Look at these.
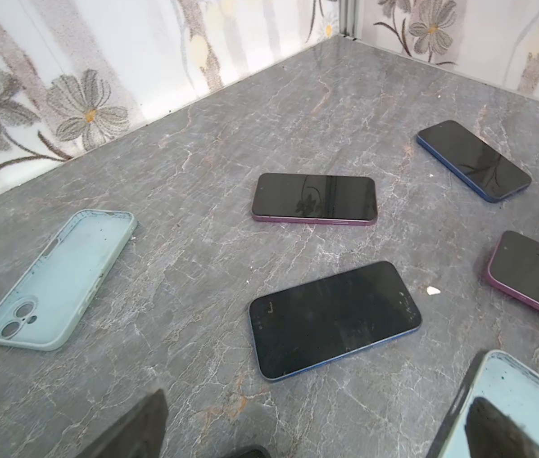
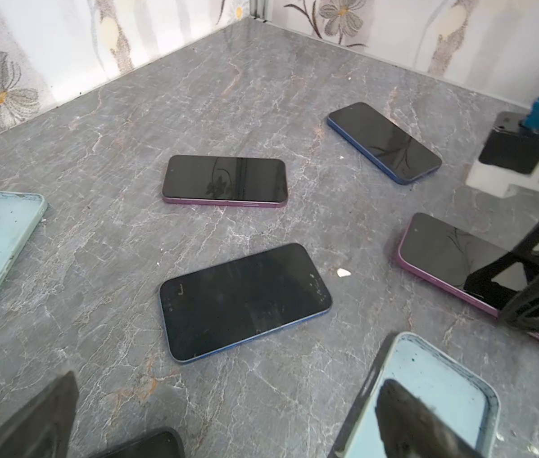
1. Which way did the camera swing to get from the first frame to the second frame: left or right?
Right
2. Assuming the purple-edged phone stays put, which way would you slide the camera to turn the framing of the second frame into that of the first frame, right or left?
Left
